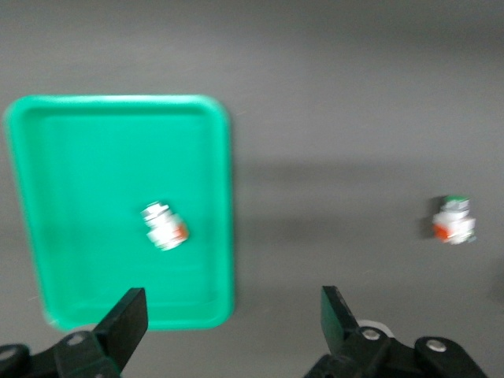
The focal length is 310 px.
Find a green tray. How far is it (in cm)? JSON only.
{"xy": [95, 157], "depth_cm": 40.7}
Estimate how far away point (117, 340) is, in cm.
12.0
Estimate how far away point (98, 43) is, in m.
0.37
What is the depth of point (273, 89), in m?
0.40
